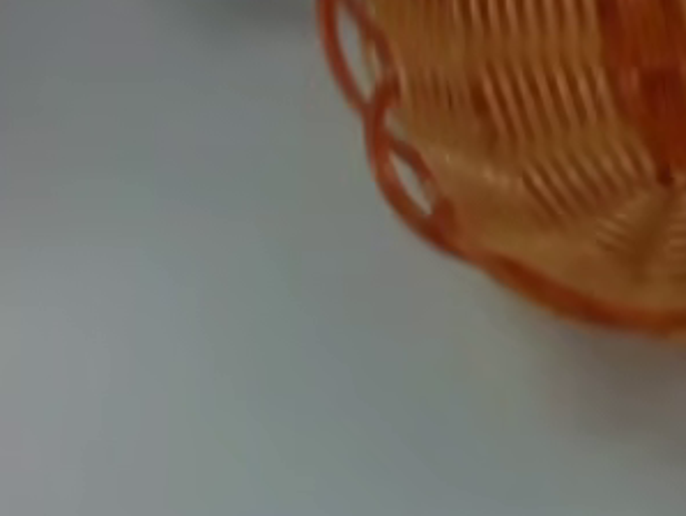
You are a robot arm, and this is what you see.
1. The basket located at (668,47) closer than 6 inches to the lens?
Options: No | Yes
No
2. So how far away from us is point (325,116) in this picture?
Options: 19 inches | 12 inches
12 inches
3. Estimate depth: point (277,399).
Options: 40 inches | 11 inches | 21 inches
11 inches
